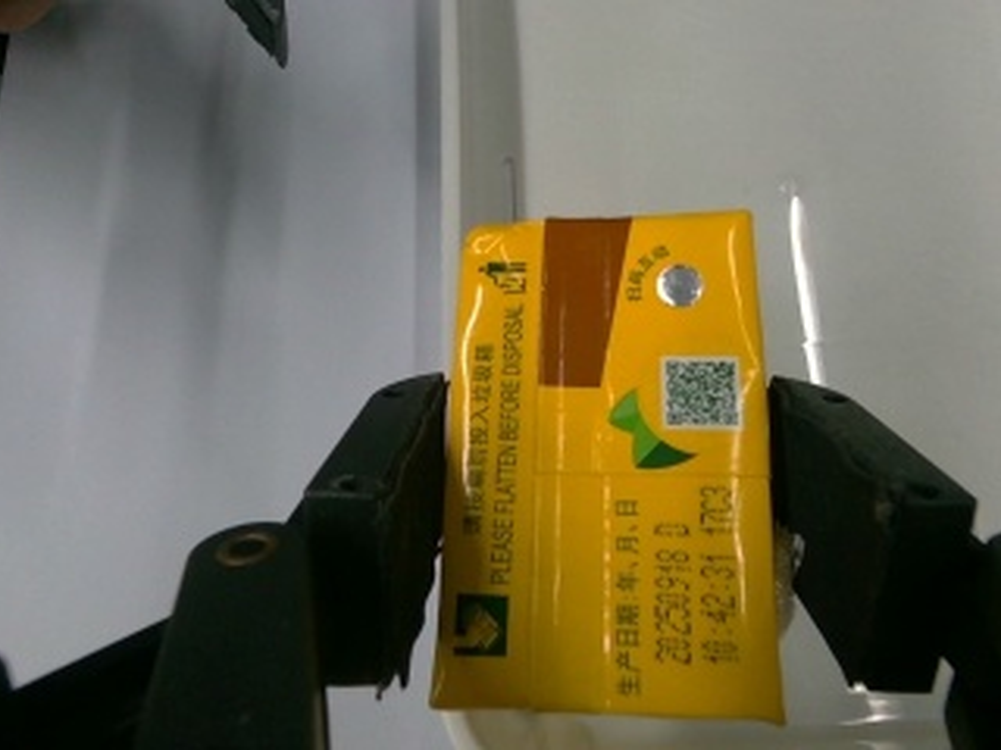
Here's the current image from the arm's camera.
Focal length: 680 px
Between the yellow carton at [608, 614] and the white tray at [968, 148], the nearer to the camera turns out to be the yellow carton.
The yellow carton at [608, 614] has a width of four centimetres.
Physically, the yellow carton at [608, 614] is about six centimetres in length.
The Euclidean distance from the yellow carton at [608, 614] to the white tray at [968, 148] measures twenty-one centimetres.
